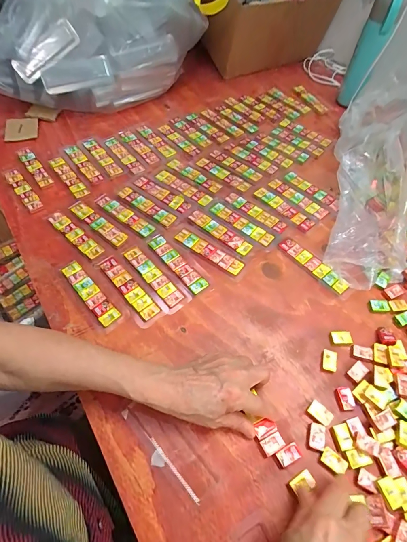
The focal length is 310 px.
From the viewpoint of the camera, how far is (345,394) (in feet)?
1.206

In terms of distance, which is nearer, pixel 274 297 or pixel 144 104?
pixel 274 297

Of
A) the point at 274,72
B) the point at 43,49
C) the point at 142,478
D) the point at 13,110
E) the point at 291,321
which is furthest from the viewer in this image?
the point at 274,72

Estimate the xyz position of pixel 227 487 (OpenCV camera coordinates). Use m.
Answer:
(0.025, 0.226, 0.319)

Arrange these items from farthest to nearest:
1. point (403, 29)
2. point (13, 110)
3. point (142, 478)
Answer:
1. point (13, 110)
2. point (403, 29)
3. point (142, 478)

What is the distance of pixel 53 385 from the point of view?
0.319m

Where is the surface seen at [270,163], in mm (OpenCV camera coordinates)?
(133, -213, 607)

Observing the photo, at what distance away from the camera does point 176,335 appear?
0.413m

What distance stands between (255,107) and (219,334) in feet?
1.866

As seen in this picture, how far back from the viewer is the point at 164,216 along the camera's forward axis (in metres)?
0.518

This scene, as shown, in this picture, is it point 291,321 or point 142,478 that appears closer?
point 142,478

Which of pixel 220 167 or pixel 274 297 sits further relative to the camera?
pixel 220 167

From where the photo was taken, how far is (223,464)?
13.03 inches

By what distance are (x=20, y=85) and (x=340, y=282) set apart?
0.745m

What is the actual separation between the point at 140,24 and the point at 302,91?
1.328 feet

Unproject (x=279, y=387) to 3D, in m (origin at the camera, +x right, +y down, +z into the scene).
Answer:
(0.093, 0.144, 0.378)

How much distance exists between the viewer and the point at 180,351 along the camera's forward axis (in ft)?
1.315

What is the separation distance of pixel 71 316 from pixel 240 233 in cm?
28.4

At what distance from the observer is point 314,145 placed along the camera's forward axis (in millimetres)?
642

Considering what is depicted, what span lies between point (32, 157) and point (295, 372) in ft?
1.957

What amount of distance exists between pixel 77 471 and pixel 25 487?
12.1 centimetres

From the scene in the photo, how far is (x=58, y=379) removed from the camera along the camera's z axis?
0.311 m

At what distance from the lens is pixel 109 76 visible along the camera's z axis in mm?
628
